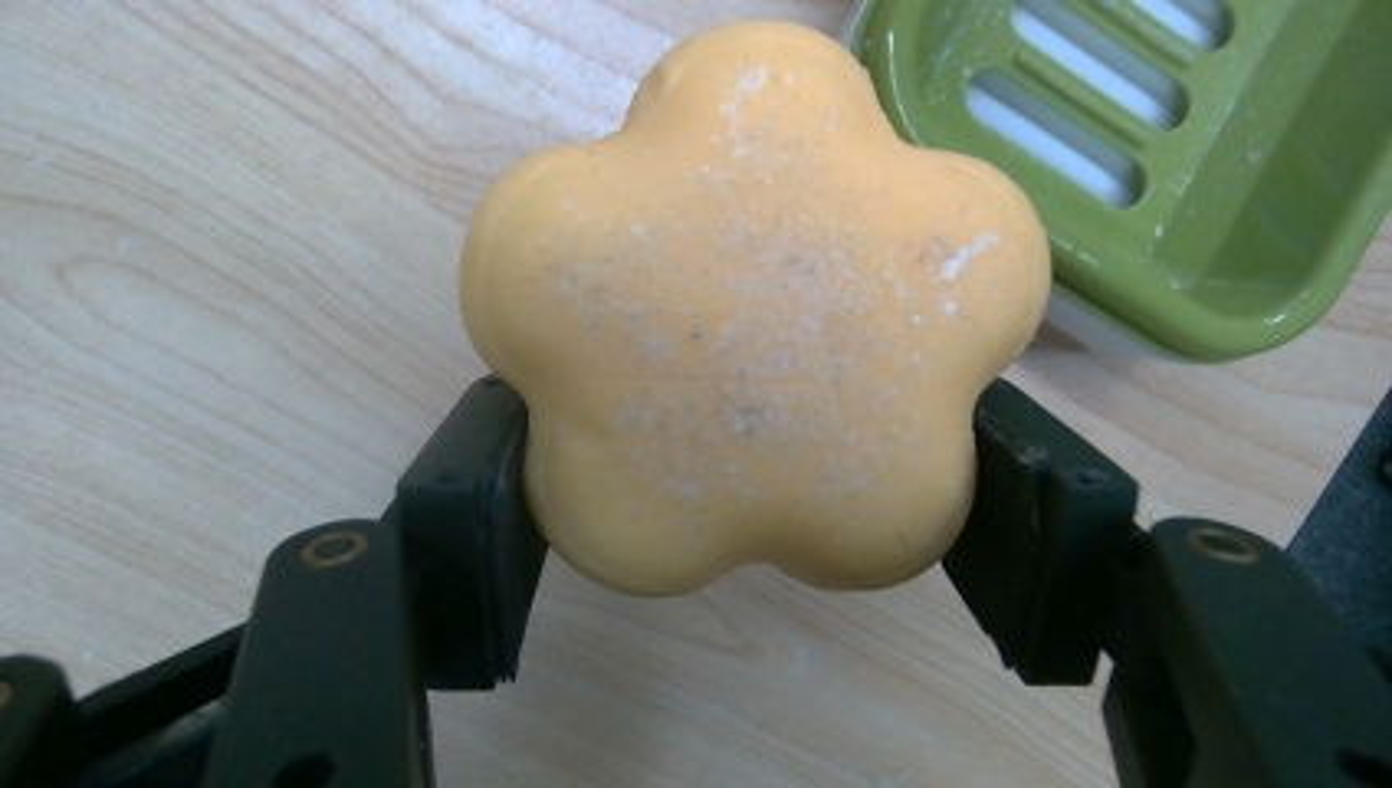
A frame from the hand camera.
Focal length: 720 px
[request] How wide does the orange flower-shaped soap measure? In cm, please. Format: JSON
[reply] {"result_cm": 6.0}
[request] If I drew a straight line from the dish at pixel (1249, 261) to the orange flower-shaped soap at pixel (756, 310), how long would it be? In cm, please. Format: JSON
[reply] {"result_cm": 11.2}
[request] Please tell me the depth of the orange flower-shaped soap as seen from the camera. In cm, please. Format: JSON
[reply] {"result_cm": 7.1}
